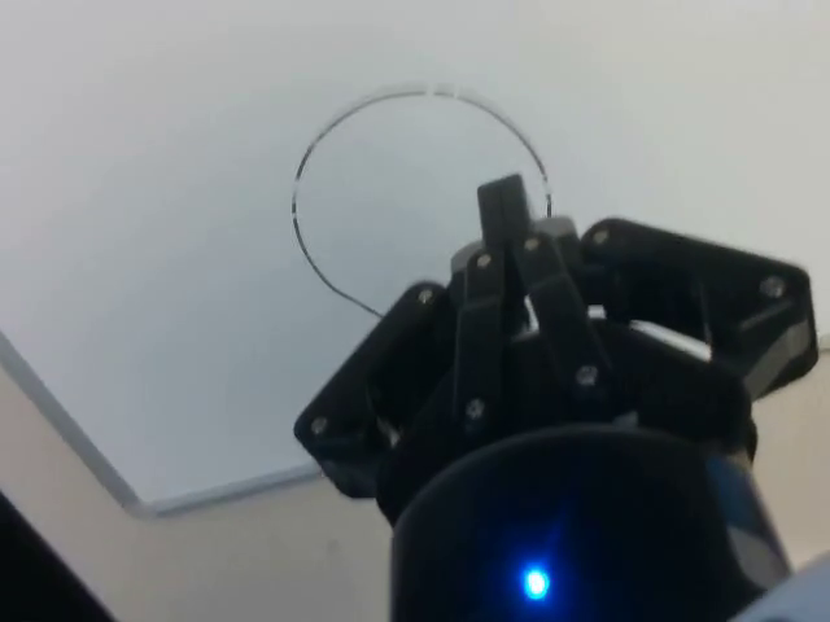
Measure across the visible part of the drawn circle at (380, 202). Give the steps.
Physical span ~ 14.8 cm
Edge pixels: (302, 252), (511, 121)
Apparent span = sqrt((511 - 302)**2 + (252 - 121)**2) = 247 px
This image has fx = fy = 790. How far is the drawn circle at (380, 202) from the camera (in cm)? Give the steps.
Depth = focal length * physical span / apparent span = 790 * 14.8 / 247 = 47.3 cm
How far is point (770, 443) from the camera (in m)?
0.58
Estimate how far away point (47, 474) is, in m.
0.61
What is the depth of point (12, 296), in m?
0.51
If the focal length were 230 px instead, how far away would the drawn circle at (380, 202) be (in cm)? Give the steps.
Depth = focal length * physical span / apparent span = 230 * 14.8 / 247 = 13.8 cm
